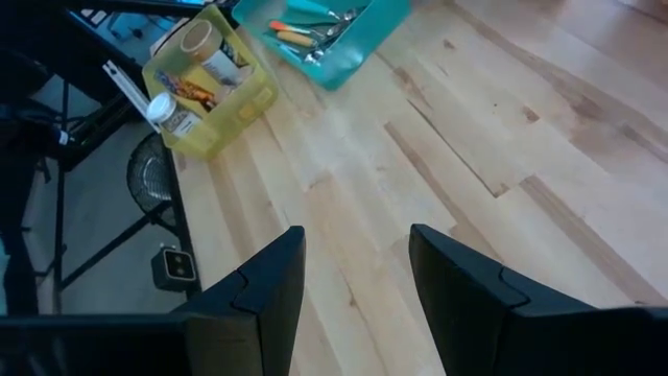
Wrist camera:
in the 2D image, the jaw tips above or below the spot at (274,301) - Above.
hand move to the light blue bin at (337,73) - 0.2 cm left / 3.6 cm up / 39.5 cm forward.
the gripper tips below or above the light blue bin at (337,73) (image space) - Below.
